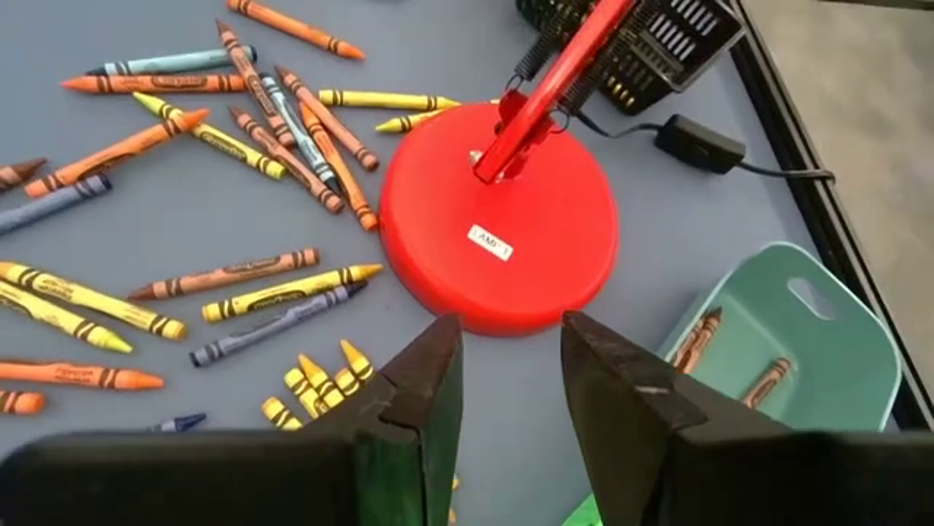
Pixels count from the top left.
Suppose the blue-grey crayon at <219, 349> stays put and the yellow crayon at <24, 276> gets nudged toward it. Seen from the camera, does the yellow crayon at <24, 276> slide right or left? right
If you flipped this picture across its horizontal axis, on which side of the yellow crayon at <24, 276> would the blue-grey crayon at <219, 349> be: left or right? right
